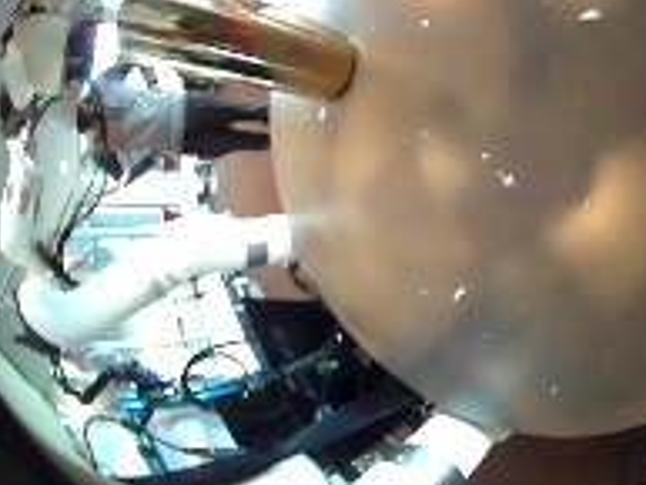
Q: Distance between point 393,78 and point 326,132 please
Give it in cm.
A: About 14.3 cm.
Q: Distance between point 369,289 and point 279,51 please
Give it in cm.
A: About 30.7 cm.
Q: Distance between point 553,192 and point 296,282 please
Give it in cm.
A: About 59.0 cm.
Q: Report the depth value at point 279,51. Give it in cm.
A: About 21.6 cm.
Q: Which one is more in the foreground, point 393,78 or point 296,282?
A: Point 393,78.
